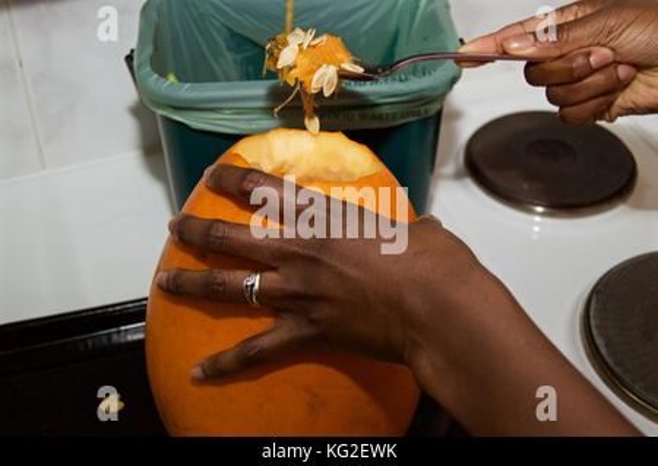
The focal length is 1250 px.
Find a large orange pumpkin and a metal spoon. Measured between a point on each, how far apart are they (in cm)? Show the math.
Large orange pumpkin: at (222, 326), depth: about 81.1 cm
Metal spoon: at (418, 59), depth: about 89.3 cm
Gap across the image: about 22.8 cm
Depth gap = 89.3 - 81.1 = 8.2 cm
Straight-line distance = sqrt(gap across the image^2 + depth gap^2) = sqrt(22.8^2 + 8.2^2) = 24.2 cm
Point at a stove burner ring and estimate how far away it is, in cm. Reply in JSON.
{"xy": [550, 164], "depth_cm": 114.8}
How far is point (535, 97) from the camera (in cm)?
127.9
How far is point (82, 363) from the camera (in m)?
0.968
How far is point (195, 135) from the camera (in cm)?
97.5
